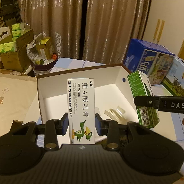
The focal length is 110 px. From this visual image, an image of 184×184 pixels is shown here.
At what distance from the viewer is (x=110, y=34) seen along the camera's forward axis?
1.243 metres

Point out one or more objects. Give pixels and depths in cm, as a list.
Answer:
- open brown box (79, 69): 35.8 cm
- green bird (80, 135): 13.1 cm

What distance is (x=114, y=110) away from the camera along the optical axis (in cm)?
37.0

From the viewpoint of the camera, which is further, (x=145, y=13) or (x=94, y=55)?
(x=94, y=55)

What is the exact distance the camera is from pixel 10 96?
26.21 inches

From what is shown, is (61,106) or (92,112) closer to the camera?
(92,112)

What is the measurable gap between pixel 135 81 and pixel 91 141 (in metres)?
0.139

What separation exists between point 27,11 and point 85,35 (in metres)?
1.042

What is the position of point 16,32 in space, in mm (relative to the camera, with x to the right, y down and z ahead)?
(-877, -709, 850)

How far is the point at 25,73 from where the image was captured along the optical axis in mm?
944

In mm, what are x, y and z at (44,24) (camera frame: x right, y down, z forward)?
(-671, -984, 1196)

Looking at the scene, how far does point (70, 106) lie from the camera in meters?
0.135

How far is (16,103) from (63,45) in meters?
1.173

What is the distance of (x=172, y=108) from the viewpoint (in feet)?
0.361

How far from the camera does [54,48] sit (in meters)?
1.517

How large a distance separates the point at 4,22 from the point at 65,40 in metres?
1.006

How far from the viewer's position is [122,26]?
3.777ft

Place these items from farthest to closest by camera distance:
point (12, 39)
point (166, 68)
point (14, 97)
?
point (12, 39), point (14, 97), point (166, 68)
